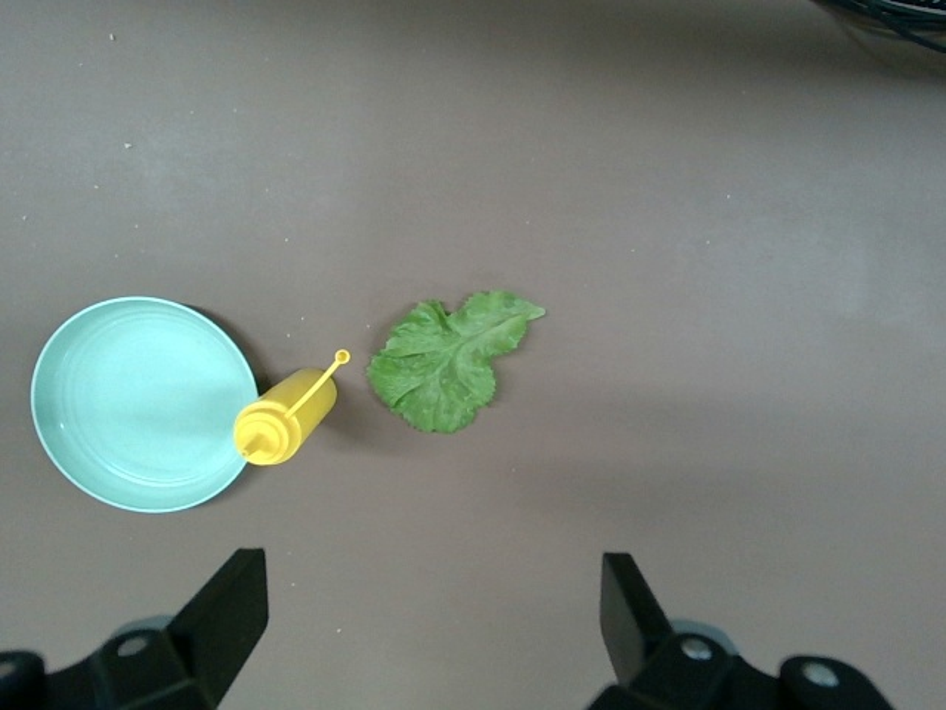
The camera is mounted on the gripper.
the yellow squeeze bottle sideways correction - left by 127 mm
viewer distance to the yellow squeeze bottle - 389 mm
